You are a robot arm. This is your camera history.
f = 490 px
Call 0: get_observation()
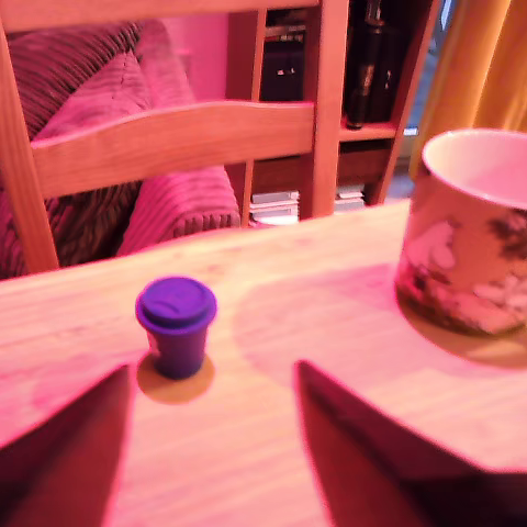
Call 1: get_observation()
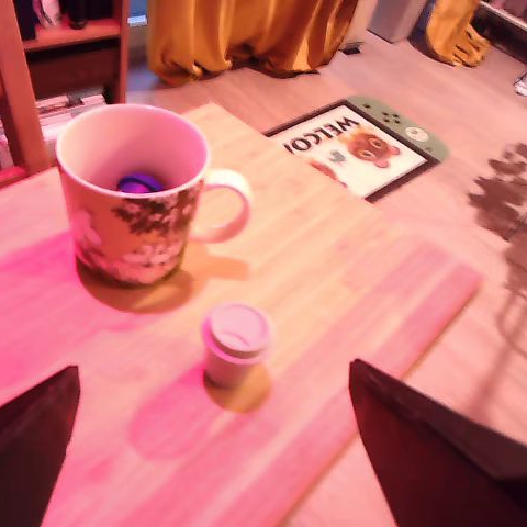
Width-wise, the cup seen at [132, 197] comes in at 94 mm.
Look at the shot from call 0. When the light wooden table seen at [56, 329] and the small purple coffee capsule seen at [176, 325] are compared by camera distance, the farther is the light wooden table.
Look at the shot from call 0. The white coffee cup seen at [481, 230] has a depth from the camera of 218 mm.
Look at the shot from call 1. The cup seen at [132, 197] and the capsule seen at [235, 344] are 86 mm apart.
